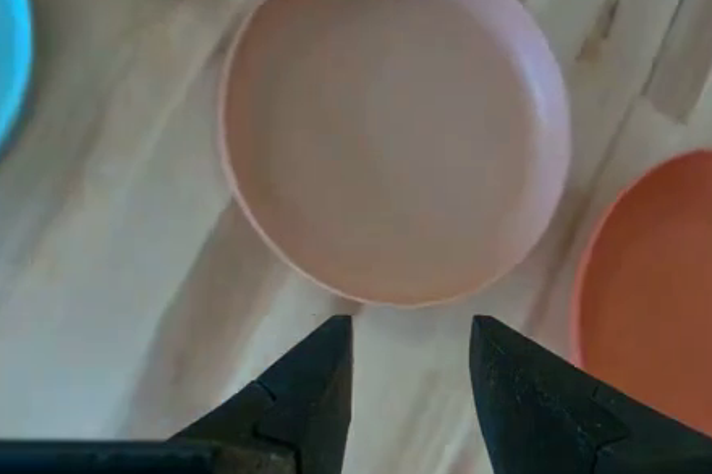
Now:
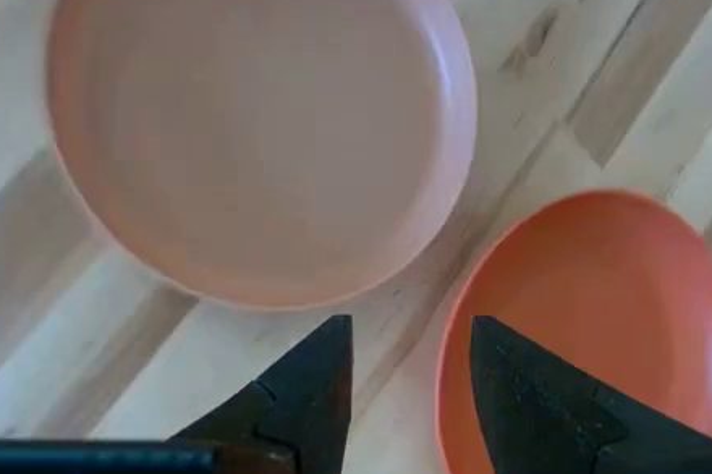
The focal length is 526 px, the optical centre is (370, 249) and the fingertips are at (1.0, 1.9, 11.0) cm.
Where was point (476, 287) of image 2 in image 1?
[592, 261]
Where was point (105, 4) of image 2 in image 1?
[258, 70]
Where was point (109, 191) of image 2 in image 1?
[283, 222]
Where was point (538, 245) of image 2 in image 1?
[637, 213]
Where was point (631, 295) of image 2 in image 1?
out of view
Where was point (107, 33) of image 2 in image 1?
[262, 93]
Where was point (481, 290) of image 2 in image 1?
[596, 263]
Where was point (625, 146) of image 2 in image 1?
[701, 105]
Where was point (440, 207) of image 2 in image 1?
[549, 196]
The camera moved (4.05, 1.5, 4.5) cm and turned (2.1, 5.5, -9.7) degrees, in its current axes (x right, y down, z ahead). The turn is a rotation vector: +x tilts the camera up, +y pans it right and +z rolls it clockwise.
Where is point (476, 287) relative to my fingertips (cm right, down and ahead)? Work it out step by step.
In image 1: (592, 261)
Lens distortion: small
With the camera's turn undone = (592, 261) rotated by (-2.1, -5.5, 9.7) degrees = (529, 311)
Disparity in x = 529 − 476 = 53 px
Pixels from centre = 529 − 370 = 159 px
Depth = (focal length × move right − pixels from centre × move ahead) / disparity = (526 × 4.05 − 159 × 4.5) / 53 = (2130.3 − 715.5) / 53 = 1414.8 / 53 = 26.7 cm
Right of the camera = (x − centre x) × depth / focal length = (476 − 370) × 26.7 / 526 = 5.4 cm
Down from the camera = (y − centre y) × depth / focal length = (287 − 249) × 26.7 / 526 = 1.9 cm
From the fingertips = (right, down, depth) − fingertips = (5.4, 1.9, 26.7) − (1.0, 1.9, 11.0) = (4.4, 0.0, 15.7) cm
Between the fingers? no
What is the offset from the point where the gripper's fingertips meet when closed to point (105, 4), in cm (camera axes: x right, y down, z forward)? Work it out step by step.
In image 1: (258, 70)
Lens distortion: small
With the camera's turn undone = (258, 70) rotated by (-2.1, -5.5, 9.7) degrees = (237, 67)
Disparity in x = 237 − 105 = 132 px
Pixels from centre = 237 − 370 = -133 px
Depth = (focal length × move right − pixels from centre × move ahead) / disparity = (526 × 4.05 − (-133) × 4.5) / 132 = (2130.3 − (-598.5)) / 132 = 2728.8 / 132 = 20.7 cm
Right of the camera ≈ -10.6 cm
Down from the camera ≈ -9.8 cm
From the fingertips = (right, down, depth) − fingertips = (-10.6, -9.8, 20.7) − (1.0, 1.9, 11.0) = (-11.6, -11.7, 9.7) cm
Between the fingers? no
